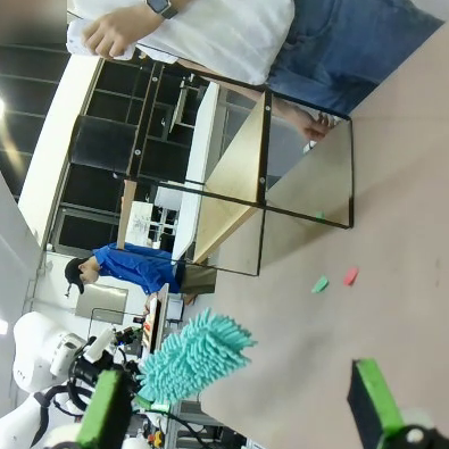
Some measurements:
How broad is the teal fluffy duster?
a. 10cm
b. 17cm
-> a. 10cm
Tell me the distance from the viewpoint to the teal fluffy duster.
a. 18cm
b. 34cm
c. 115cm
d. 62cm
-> d. 62cm
